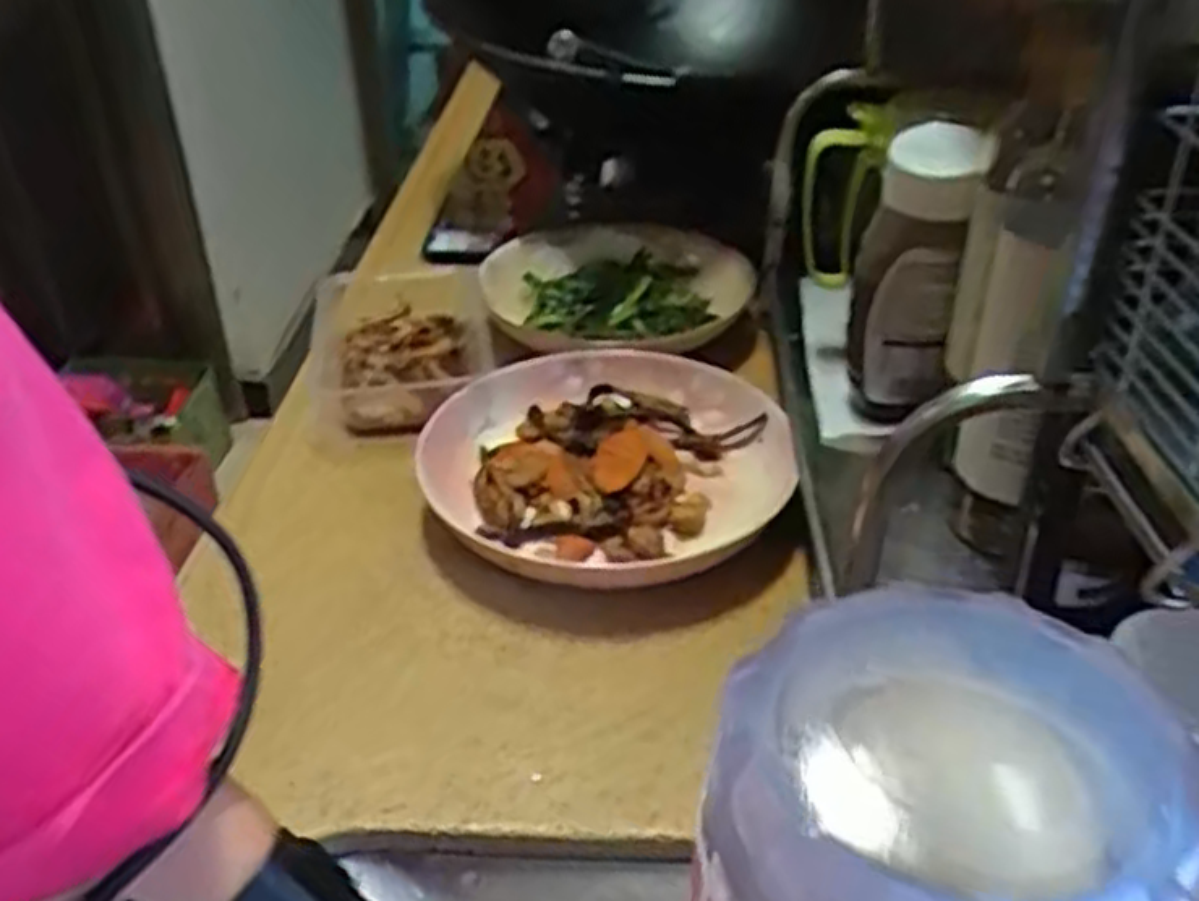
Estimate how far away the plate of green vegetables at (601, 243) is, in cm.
79.6
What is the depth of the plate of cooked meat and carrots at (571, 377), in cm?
62.6
